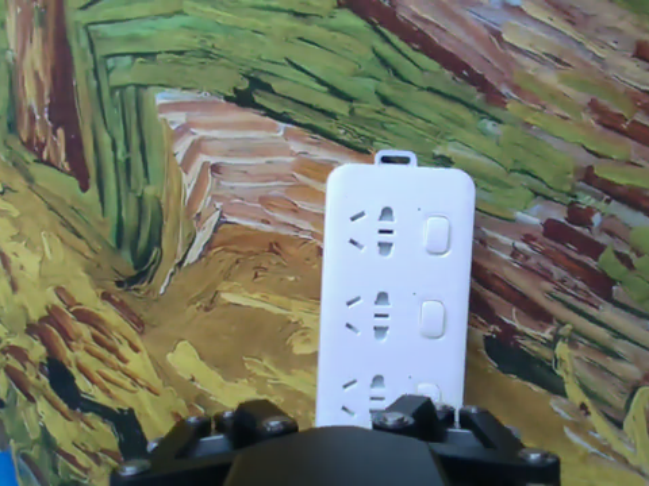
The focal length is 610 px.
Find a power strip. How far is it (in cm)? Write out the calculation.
Position in the image: (400, 204)
Edge pixels: (323, 287), (468, 294)
Span in pixels = sqrt((468 - 323)^2 + (294 - 287)^2) = 145 px
Real span: about 7.2 cm
Depth = focal length * real span / span in pixels = 610 * 7.2 / 145 = 30.3 cm
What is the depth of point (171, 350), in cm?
32.5
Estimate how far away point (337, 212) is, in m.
0.297
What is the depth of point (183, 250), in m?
0.321
